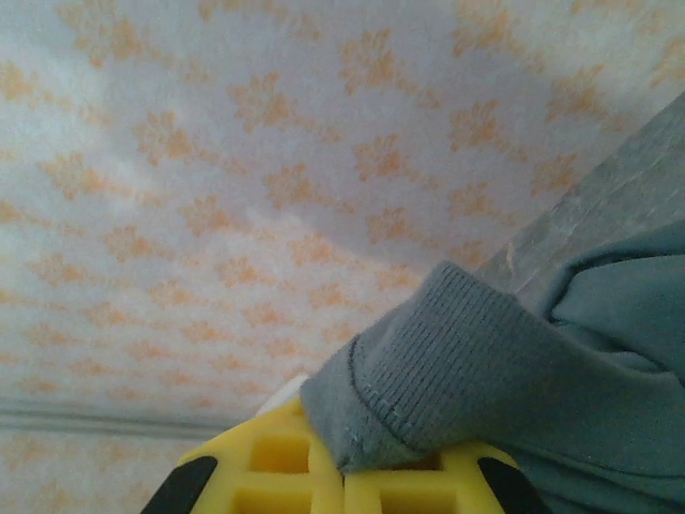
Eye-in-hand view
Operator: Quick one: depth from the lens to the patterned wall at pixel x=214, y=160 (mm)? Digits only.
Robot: 387
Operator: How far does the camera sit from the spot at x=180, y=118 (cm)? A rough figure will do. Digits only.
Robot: 35
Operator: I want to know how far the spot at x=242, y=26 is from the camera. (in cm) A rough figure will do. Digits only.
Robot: 31
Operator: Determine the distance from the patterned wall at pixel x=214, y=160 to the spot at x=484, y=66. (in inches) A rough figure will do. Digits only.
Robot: 10
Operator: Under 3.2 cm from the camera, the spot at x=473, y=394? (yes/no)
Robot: no
